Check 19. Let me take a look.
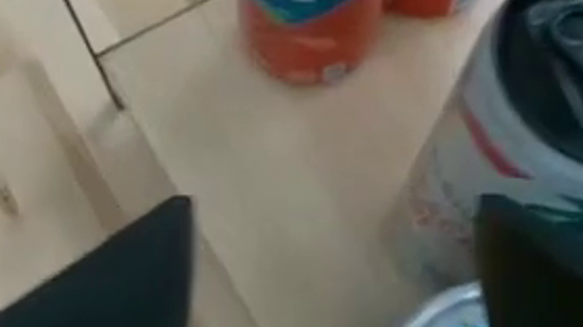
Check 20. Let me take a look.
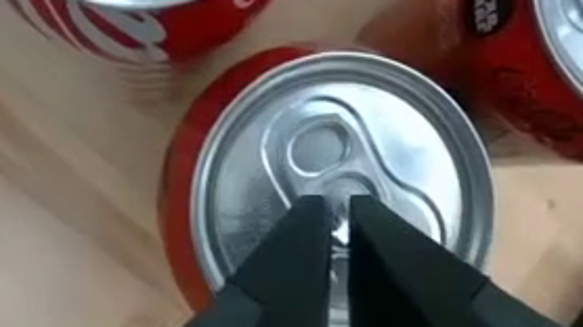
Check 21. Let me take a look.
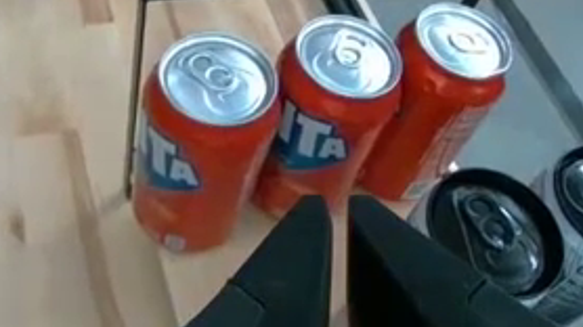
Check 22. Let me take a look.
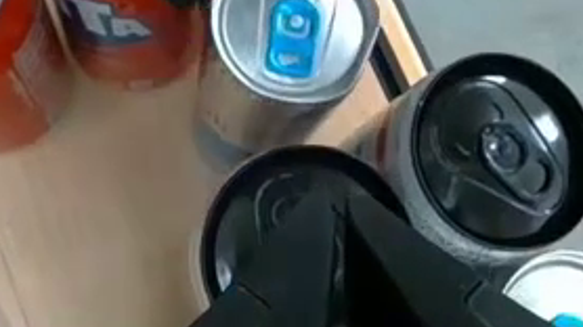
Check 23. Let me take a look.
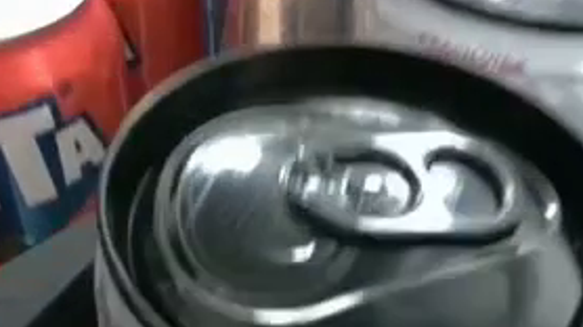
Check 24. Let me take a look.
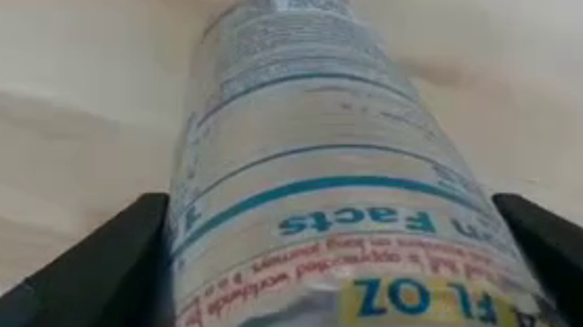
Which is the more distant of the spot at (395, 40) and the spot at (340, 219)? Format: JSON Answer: {"answer": "spot at (395, 40)"}
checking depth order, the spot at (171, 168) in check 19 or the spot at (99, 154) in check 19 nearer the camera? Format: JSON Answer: {"answer": "spot at (171, 168) in check 19"}
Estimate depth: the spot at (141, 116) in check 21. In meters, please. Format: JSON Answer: {"answer_m": 0.318}
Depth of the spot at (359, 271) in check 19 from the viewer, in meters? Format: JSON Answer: {"answer_m": 0.291}
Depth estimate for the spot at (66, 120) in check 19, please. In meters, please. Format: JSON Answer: {"answer_m": 0.361}
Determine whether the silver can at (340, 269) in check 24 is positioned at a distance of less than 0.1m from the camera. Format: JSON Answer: {"answer": true}
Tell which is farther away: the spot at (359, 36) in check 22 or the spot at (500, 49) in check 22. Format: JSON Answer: {"answer": "spot at (500, 49) in check 22"}
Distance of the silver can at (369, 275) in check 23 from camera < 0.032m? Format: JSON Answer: {"answer": false}
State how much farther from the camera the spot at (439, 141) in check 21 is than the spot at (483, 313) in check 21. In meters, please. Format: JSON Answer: {"answer_m": 0.316}
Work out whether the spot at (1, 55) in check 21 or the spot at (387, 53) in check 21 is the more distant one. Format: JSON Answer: {"answer": "spot at (1, 55) in check 21"}
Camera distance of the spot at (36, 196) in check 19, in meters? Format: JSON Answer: {"answer_m": 0.347}
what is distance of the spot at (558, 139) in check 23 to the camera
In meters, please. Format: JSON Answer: {"answer_m": 0.077}
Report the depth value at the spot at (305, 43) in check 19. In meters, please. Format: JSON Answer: {"answer_m": 0.275}
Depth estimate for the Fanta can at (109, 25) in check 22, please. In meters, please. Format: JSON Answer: {"answer_m": 0.234}
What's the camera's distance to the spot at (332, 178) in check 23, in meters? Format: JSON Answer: {"answer_m": 0.072}
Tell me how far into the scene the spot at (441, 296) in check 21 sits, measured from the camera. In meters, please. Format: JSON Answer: {"answer_m": 0.073}
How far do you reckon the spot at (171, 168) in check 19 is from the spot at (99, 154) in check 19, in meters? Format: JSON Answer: {"answer_m": 0.067}
